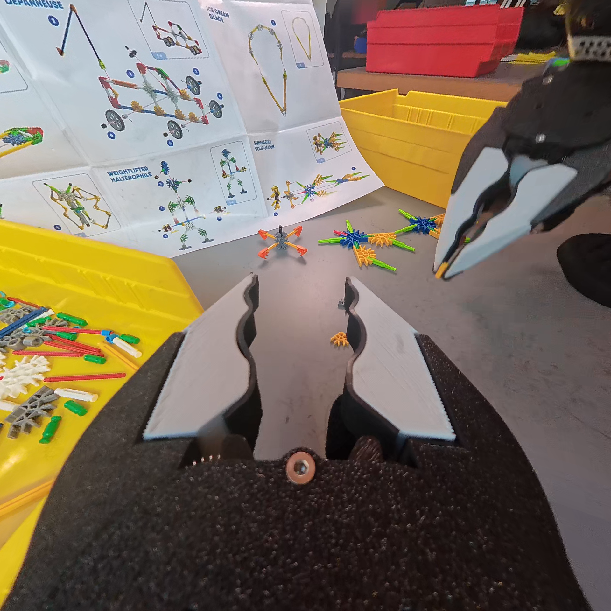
Measured from the camera, the yellow bin seen at (99, 274) is 0.189 m away.
Point (330, 487) has a depth from the camera of 0.049 m.
Between point (474, 401) and point (524, 187), the object deeper in the scene is point (524, 187).
